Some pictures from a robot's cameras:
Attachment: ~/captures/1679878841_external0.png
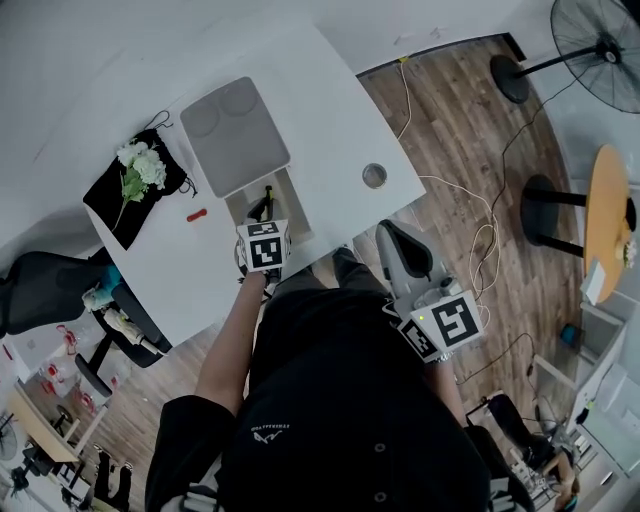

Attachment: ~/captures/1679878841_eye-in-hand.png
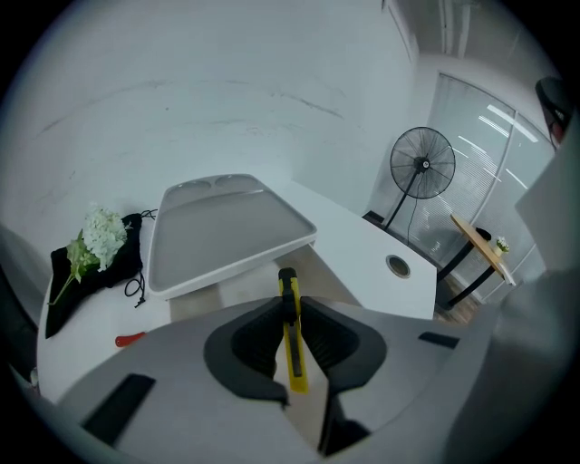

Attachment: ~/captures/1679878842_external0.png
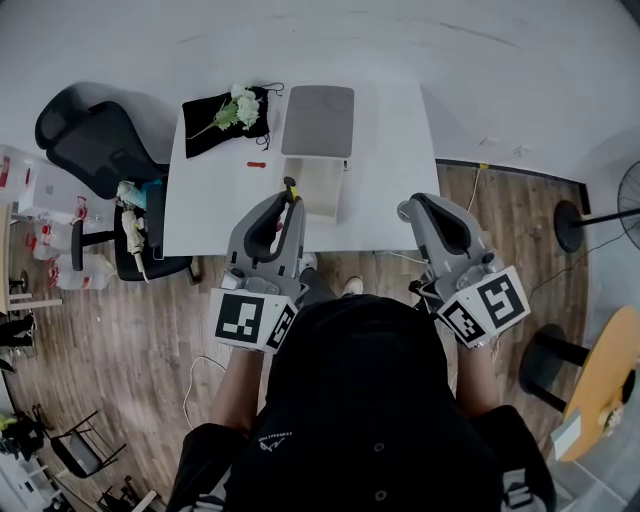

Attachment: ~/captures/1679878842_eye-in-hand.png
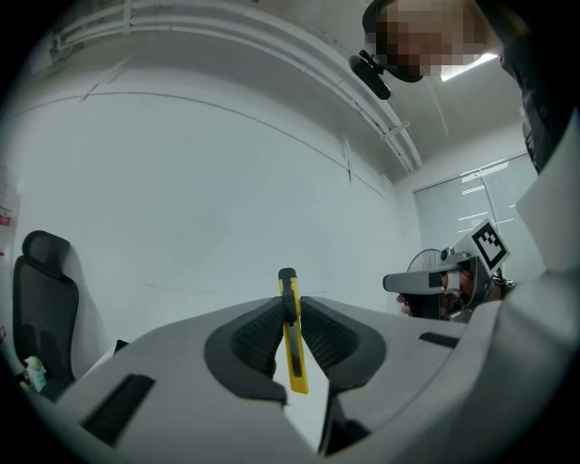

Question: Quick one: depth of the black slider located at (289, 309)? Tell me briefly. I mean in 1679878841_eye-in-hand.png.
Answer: 97 mm from the camera.

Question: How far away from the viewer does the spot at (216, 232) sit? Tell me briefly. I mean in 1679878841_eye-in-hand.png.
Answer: I'd estimate 152 mm.

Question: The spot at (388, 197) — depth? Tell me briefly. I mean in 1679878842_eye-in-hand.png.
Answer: Maybe 1715 mm.

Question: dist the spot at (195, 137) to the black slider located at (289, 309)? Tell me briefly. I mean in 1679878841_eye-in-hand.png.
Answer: I'd say 417 mm.

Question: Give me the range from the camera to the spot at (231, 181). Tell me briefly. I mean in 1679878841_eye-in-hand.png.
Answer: 272 mm, roughly.

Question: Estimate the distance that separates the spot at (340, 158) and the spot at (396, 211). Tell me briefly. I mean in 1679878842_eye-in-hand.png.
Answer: Just about 1355 mm.

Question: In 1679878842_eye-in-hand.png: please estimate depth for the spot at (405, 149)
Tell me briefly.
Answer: 1441 mm.

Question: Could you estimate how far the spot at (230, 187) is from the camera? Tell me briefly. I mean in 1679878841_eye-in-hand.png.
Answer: It's roughly 249 mm from the lens.

